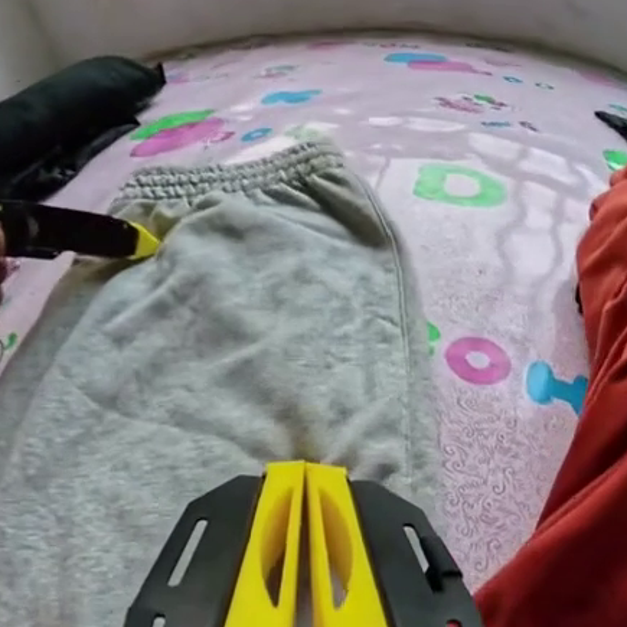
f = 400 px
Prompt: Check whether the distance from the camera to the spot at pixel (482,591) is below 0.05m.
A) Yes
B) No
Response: B)

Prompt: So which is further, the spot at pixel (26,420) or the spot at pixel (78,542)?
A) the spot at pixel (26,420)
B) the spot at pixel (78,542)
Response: A)

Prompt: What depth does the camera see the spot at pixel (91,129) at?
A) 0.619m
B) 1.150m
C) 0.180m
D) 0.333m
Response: A)

